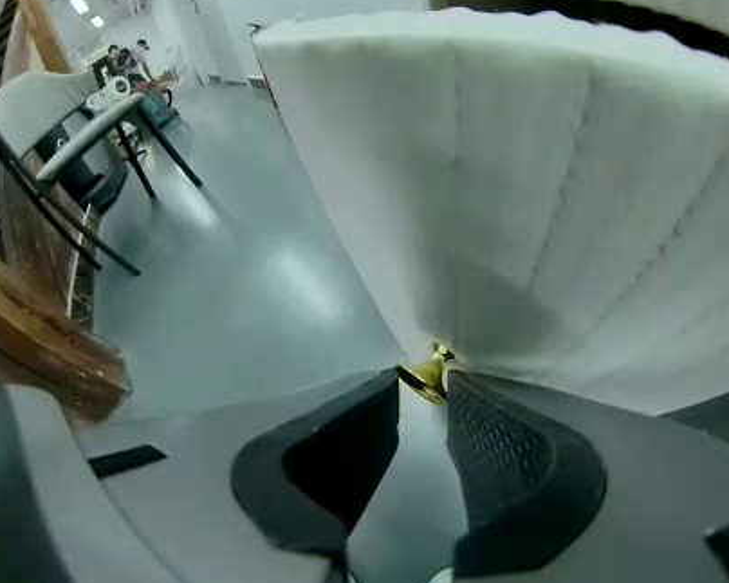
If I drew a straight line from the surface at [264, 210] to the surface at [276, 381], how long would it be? ~20.7 inches
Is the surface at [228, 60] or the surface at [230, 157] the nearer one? the surface at [230, 157]
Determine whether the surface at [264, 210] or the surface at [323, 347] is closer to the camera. the surface at [323, 347]
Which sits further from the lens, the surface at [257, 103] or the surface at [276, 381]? the surface at [257, 103]
